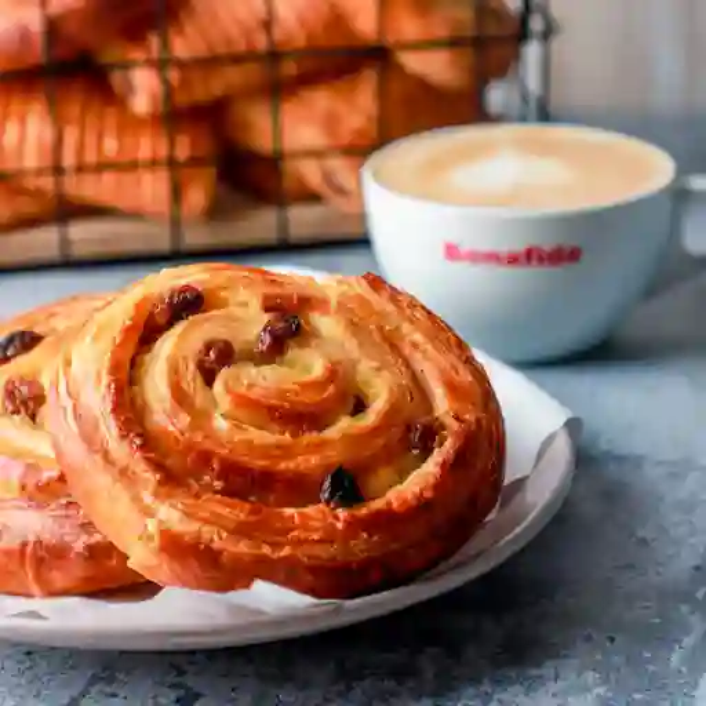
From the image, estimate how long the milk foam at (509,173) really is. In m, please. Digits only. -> 0.039
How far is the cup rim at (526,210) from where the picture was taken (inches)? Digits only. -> 24.4
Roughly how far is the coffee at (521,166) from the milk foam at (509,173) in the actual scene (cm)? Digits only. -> 0.6
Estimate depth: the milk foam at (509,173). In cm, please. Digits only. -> 65.0
